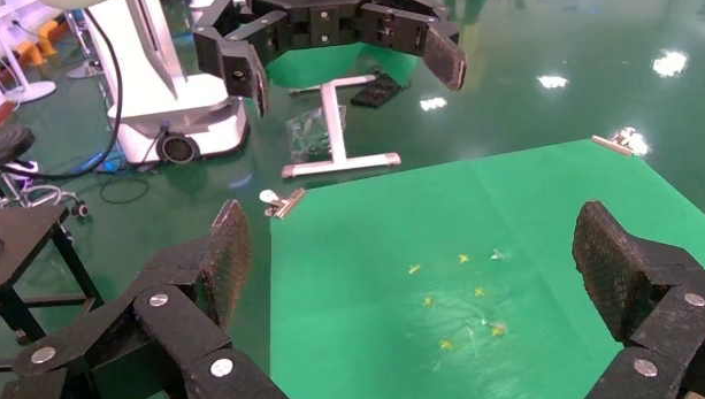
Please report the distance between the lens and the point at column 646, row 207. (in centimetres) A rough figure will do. about 70 cm
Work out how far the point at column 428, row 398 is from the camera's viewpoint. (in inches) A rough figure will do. about 19 in
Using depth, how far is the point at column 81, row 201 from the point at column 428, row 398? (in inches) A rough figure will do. about 73 in
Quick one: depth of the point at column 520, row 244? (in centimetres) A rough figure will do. about 66 cm
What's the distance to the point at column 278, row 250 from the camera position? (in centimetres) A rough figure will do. about 68 cm
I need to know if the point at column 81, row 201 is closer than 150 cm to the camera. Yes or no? no
